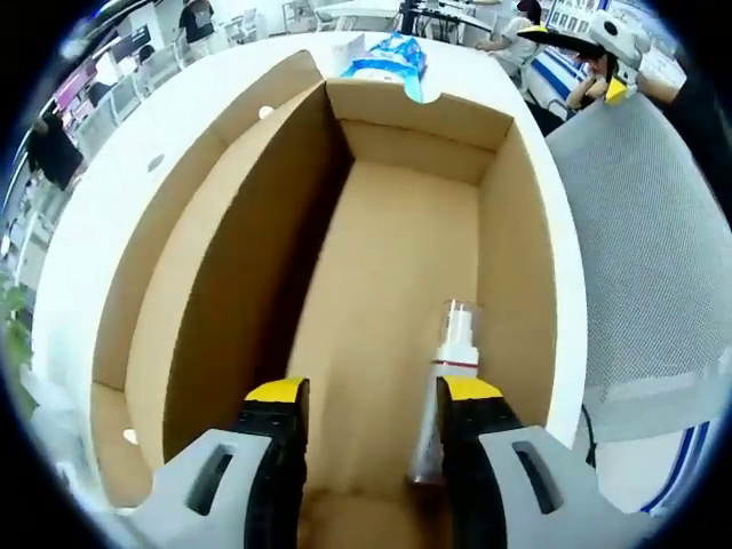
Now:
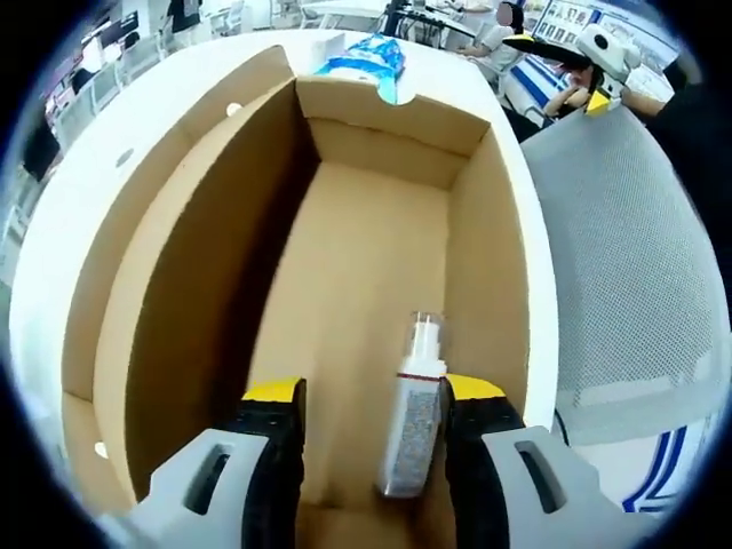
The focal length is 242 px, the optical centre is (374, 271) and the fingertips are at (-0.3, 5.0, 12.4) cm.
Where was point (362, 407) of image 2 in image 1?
[396, 395]
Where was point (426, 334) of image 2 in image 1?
[459, 321]
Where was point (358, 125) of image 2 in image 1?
[388, 124]
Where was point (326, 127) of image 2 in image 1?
[358, 127]
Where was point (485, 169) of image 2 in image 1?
[511, 164]
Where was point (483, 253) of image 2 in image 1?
[511, 243]
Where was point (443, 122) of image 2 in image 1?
[469, 119]
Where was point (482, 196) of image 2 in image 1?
[509, 190]
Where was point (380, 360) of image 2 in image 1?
[415, 349]
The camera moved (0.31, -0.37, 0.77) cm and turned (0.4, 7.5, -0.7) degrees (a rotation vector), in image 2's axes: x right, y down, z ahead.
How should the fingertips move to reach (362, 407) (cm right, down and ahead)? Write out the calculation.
Match in image 1: (396, 395)
Lens distortion: too large to triangulate
Depth ≈ 14.0 cm
Right of the camera ≈ -0.8 cm
Down from the camera ≈ 8.9 cm
Offset = (right, down, depth) - fingertips = (-0.8, 8.9, 14.0) - (-0.3, 5.0, 12.4) = (-0.5, 3.9, 1.6) cm
Between the fingers? no
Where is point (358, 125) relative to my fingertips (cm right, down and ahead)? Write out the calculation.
Match in image 1: (388, 124)
Lens distortion: too large to triangulate
Depth ≈ 16.3 cm
Right of the camera ≈ -1.3 cm
Down from the camera ≈ -11.3 cm
Offset = (right, down, depth) - fingertips = (-1.3, -11.3, 16.3) - (-0.3, 5.0, 12.4) = (-1.0, -16.3, 3.9) cm
Between the fingers? no
